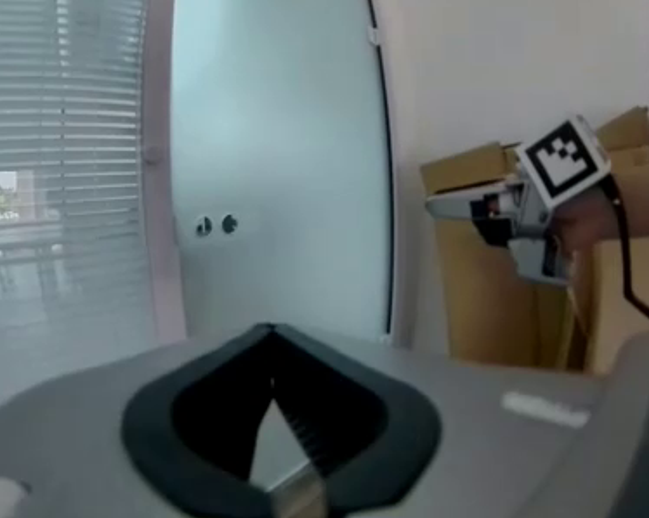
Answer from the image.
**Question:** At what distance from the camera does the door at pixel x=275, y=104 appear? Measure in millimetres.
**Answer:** 552 millimeters.

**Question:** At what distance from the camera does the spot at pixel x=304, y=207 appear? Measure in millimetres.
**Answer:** 685 millimeters.

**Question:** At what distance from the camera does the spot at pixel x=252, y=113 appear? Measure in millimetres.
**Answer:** 510 millimeters.

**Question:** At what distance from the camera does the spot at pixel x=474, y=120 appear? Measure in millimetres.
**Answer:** 909 millimeters.

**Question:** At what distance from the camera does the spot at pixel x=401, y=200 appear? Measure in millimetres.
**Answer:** 1048 millimeters.

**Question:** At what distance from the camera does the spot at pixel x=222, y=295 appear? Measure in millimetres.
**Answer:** 545 millimeters.

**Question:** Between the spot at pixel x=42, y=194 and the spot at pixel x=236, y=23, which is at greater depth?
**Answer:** The spot at pixel x=236, y=23.

